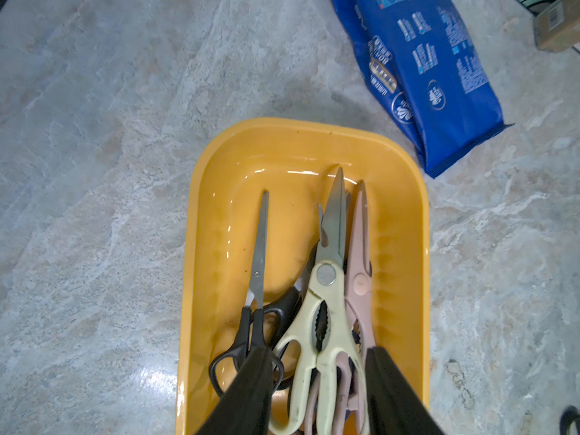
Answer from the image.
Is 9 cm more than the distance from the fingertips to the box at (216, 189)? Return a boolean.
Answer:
false
